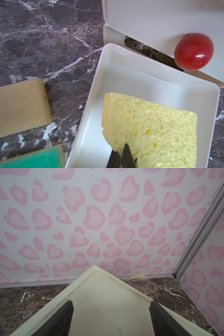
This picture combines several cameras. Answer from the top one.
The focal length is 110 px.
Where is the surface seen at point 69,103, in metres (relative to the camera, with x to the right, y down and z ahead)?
(-0.075, 0.033, 0.199)

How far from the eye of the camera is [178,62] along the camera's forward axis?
9.7 cm

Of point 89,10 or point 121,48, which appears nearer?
point 121,48

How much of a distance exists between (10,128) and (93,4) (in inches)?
9.60

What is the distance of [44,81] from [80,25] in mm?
117

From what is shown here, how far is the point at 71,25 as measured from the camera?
217mm

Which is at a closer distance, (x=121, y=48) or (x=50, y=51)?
(x=121, y=48)

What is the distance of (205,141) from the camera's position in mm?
152

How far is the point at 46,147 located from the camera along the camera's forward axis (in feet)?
0.624

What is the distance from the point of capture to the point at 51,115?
192mm

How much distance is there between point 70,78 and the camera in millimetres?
205

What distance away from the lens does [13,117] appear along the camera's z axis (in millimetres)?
175

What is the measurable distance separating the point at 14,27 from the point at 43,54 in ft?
0.221

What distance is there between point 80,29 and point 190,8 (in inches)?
7.42

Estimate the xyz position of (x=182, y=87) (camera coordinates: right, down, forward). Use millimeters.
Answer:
(141, 7, 206)

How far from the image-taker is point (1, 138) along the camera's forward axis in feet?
0.624

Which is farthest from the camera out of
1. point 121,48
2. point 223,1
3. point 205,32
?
point 121,48

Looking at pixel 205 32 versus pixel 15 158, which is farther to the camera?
pixel 15 158

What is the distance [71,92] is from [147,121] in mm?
149

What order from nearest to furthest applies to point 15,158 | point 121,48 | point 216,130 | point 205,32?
point 205,32
point 121,48
point 15,158
point 216,130

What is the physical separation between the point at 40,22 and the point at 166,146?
0.270 meters

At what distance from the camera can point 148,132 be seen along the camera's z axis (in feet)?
0.311

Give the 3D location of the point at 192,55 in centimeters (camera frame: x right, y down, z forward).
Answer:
(6.7, -2.2, 8.7)
